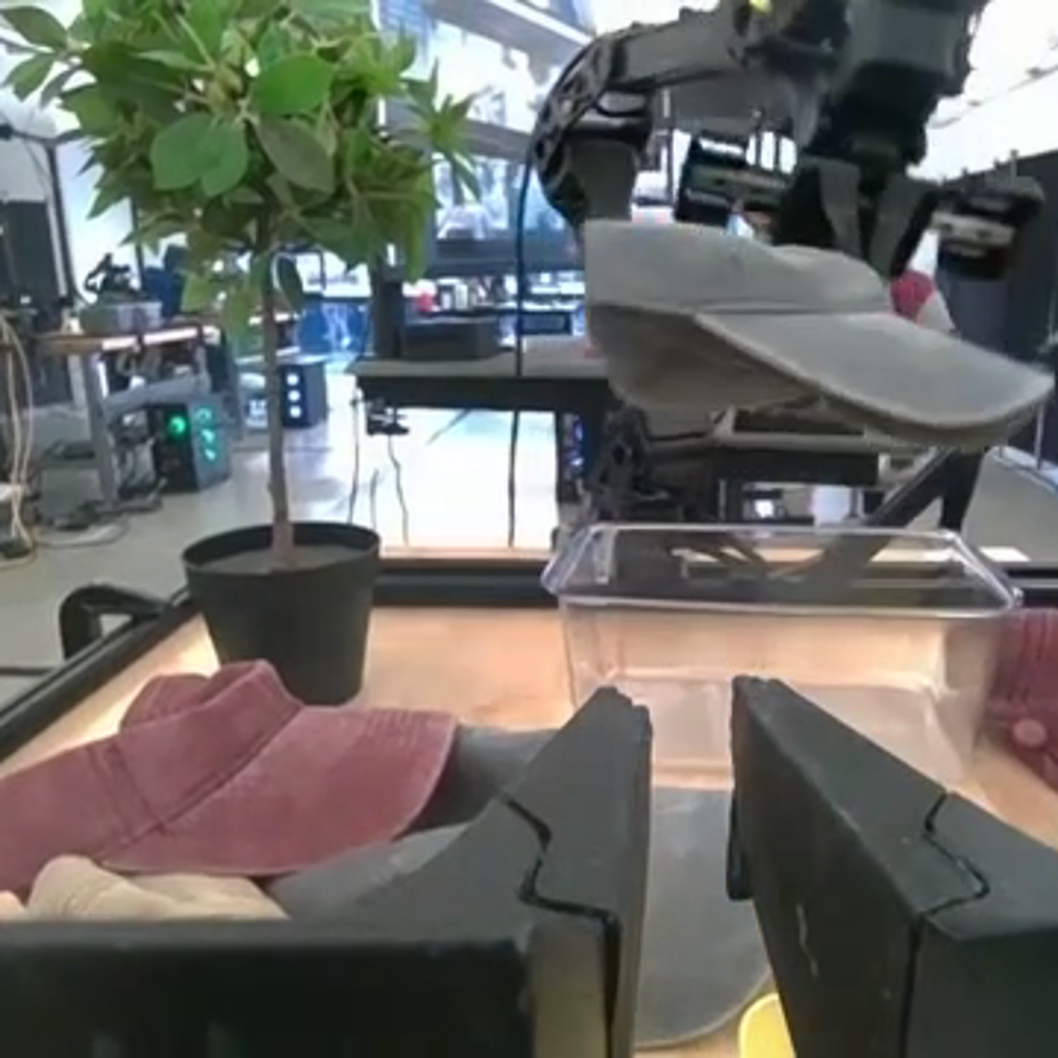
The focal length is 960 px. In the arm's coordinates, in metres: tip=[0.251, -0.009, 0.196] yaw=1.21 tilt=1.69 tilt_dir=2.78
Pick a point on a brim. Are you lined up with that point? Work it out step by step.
Brim: at (327, 794)
Spot straight below the gripper: below the image
Error right in the image ≈ -0.119 m
Error up in the image ≈ 0.250 m
Image right, in the arm's axes = (cos(yaw), sin(yaw)) = (cos(1.21), sin(1.21)) = (0.353, 0.936)
Image up, in the arm's axes = (-sin(yaw), cos(yaw)) = (-0.936, 0.353)
Move = error right × image right + error up × image up = -0.119 × (0.353, 0.936) + 0.250 × (-0.936, 0.353) = (-0.276, -0.023) m
Goal = tip + move = (0.251, -0.009) + (-0.276, -0.023) = (-0.025, -0.032) m
Distance to move = √((-0.276)² + (-0.023)²) = 0.277 m
Lined up (within 0.02 m)? 0.277 ≥ 0.02, so no
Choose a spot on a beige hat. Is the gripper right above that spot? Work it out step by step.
Beige hat: at (77, 891)
Spot straight below the gripper: below the image
Error right in the image ≈ -0.195 m
Error up in the image ≈ 0.197 m
Image right, in the arm's axes = (cos(yaw), sin(yaw)) = (cos(1.21), sin(1.21)) = (0.353, 0.936)
Image up, in the arm's axes = (-sin(yaw), cos(yaw)) = (-0.936, 0.353)
Move = error right × image right + error up × image up = -0.195 × (0.353, 0.936) + 0.197 × (-0.936, 0.353) = (-0.253, -0.113) m
Goal = tip + move = (0.251, -0.009) + (-0.253, -0.113) = (-0.002, -0.122) m
Distance to move = √((-0.253)² + (-0.113)²) = 0.277 m
Lined up (within 0.02 m)? 0.277 ≥ 0.02, so no
